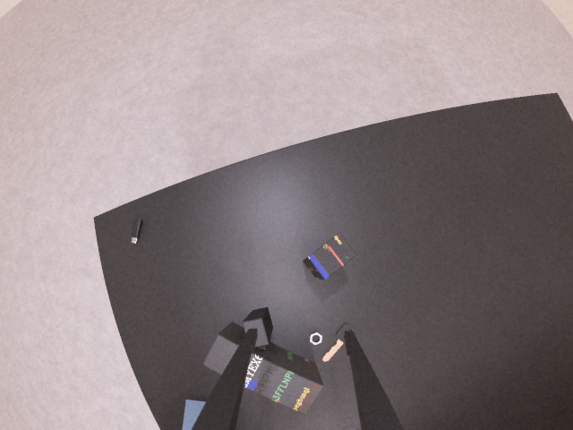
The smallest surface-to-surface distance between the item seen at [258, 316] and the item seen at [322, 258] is 61mm.
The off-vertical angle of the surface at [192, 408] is 48 deg.
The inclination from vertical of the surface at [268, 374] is 90 deg.
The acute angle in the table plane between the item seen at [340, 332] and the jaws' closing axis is 51 deg.
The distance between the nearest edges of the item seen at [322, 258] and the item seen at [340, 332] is 61mm.
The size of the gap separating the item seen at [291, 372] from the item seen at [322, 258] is 87mm.
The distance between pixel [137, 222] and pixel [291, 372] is 241mm.
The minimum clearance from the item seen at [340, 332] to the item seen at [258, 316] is 65mm.
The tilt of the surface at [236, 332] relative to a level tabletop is 90 deg.
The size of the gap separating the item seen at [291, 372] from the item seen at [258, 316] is 5mm.
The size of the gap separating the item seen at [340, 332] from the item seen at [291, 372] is 8mm.
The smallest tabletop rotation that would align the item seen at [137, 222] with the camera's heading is 8 deg.
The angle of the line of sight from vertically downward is 12 deg.
